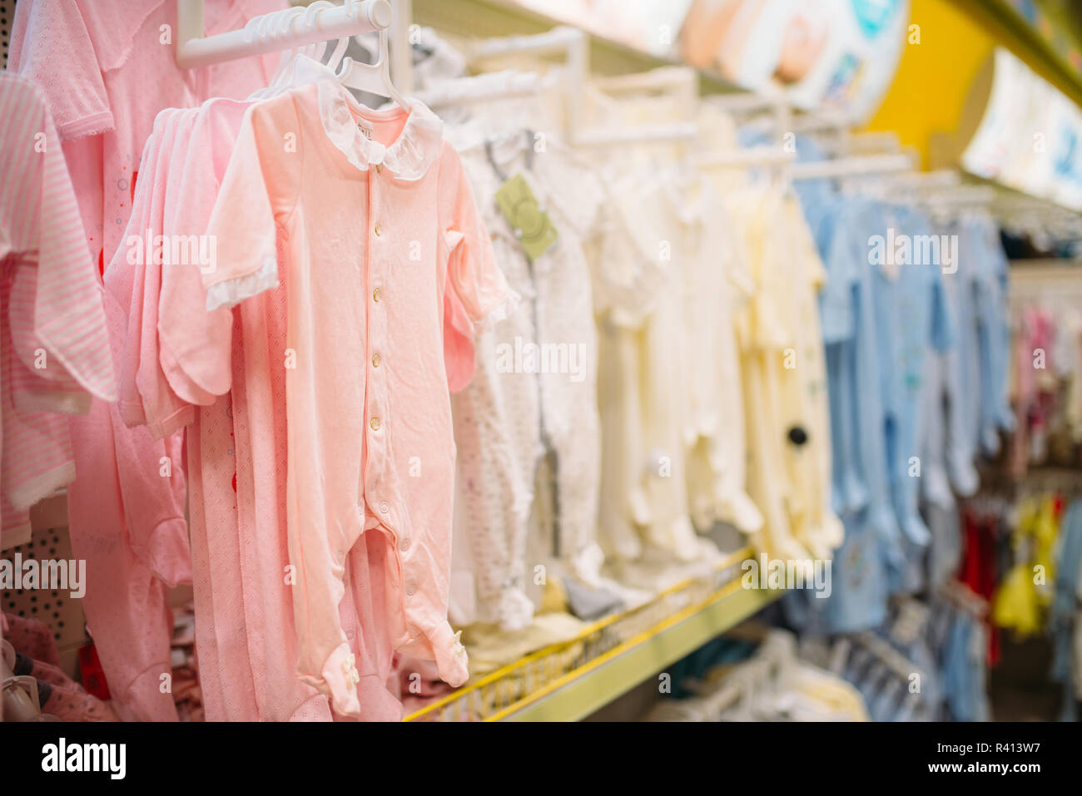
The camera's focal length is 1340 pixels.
Question: I want the one farther from the camera, the green price tag or the red clothing item at pixel (980,566).
(A) the red clothing item
(B) the green price tag
Answer: (A)

Question: What distance is the ruffled sleeve cuff at pixel (242,285) from the camera at?
(A) 3.5ft
(B) 1.1ft
(C) 0.6ft
(D) 1.9ft
Answer: (A)

